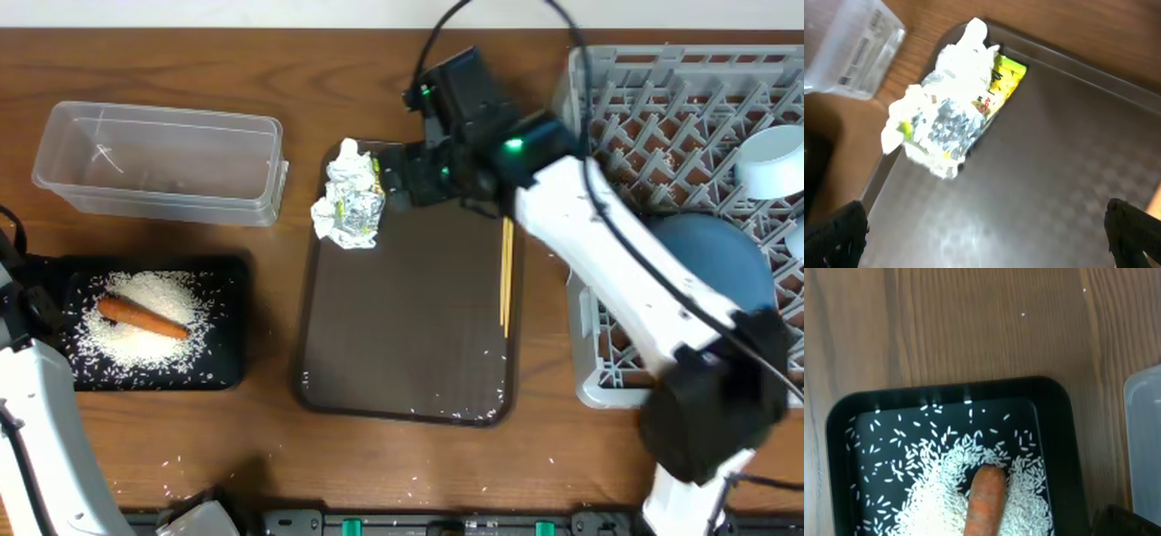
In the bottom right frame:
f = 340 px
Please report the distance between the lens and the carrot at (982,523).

around 260 mm

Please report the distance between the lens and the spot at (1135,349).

around 361 mm

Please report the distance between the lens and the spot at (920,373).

around 289 mm

